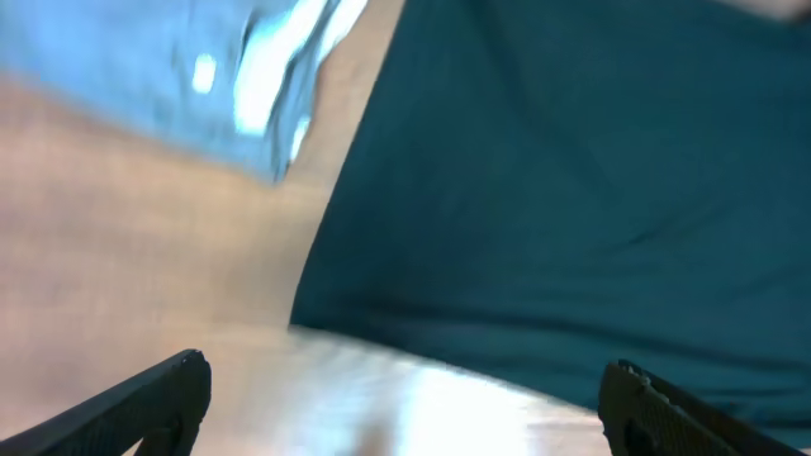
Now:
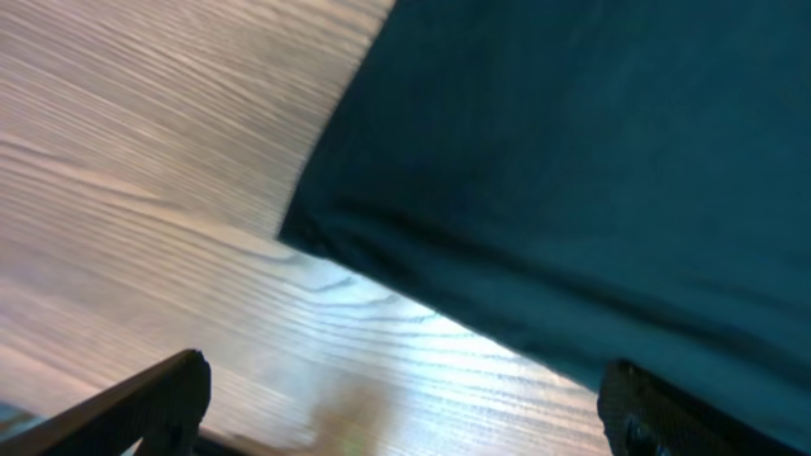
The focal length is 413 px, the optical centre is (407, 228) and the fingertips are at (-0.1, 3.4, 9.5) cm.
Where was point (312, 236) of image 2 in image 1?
[313, 323]
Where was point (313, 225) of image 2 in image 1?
[314, 315]
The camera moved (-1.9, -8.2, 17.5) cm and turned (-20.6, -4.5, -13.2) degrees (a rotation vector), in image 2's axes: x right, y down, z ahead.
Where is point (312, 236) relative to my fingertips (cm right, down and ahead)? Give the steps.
Same point in image 1: (313, 323)
Lens distortion: small
With the camera's turn undone = (313, 323) rotated by (20.6, 4.5, 13.2) degrees = (346, 154)
Parallax in y = 154 - 236 = -82 px
Pixels from centre = 154 - 228 = -74 px
Depth = (focal length * move down - pixels from centre * move ahead) / parallax = (413 * (-8.2) - (-74) * 17.5) / (-82) = (-3386.6 - (-1295)) / (-82) = -2091.6 / (-82) = 25.5 cm
Right of the camera = (x - centre x) * depth / focal length = (312 - 407) * 25.5 / 413 = -5.9 cm
Down from the camera = (y - centre y) * depth / focal length = (236 - 228) * 25.5 / 413 = 0.5 cm
Offset = (right, down, depth) - fingertips = (-5.9, 0.5, 25.5) - (-0.1, 3.4, 9.5) = (-5.8, -2.9, 16.0) cm
Between the fingers? no
